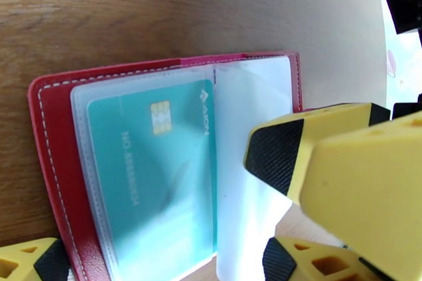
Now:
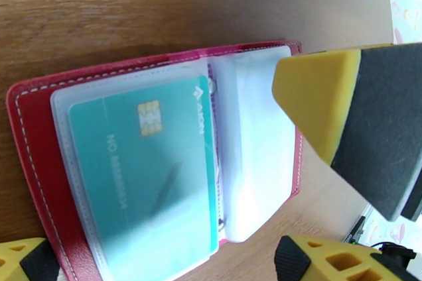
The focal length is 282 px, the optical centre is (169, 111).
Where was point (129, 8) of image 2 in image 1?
[161, 11]
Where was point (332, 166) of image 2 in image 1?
moved
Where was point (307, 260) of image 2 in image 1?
on the gripper
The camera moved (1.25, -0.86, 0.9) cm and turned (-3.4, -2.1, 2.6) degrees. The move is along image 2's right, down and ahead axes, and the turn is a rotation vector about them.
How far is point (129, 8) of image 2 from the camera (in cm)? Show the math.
In image 1: (161, 11)
Lens distortion: too large to triangulate
Depth by eye ≈ 9.1 cm
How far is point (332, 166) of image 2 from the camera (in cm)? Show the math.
In image 1: it moved, so can't triangulate
Depth by eye ≈ 6.9 cm
